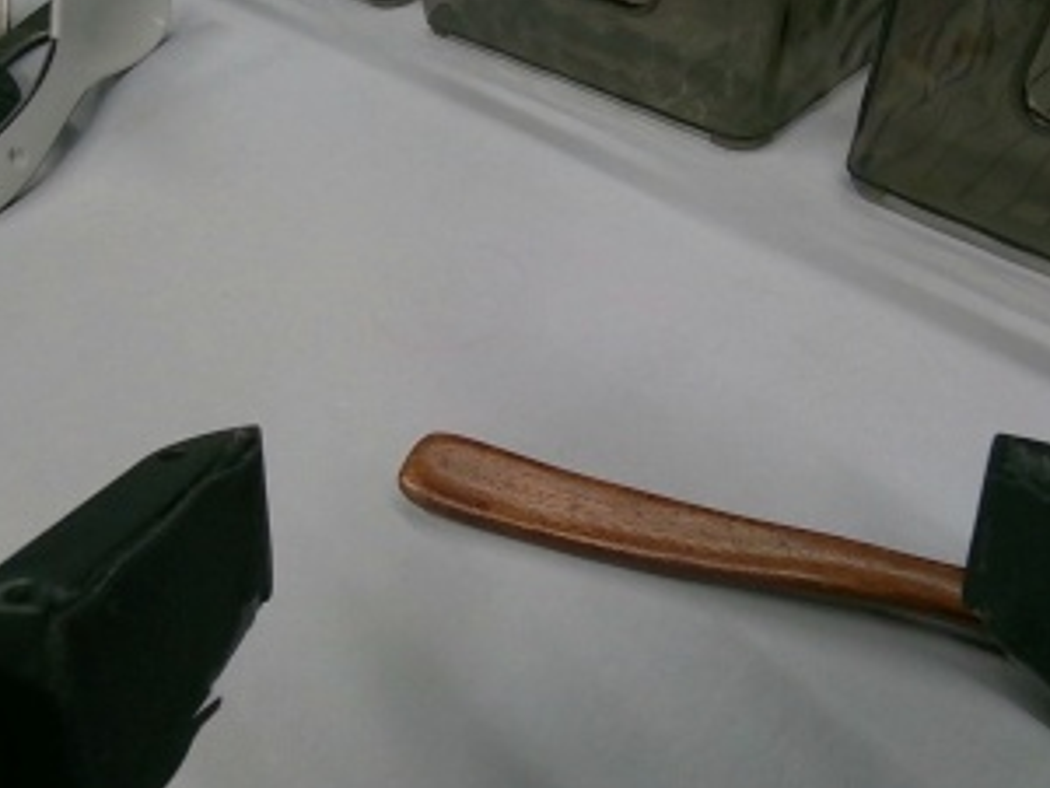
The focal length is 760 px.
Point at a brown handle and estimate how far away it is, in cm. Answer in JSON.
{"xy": [491, 488], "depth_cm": 14.4}
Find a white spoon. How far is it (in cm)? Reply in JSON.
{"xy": [89, 57], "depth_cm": 27.2}
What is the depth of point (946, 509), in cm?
13.8
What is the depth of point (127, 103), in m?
0.275
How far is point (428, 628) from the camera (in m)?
0.133
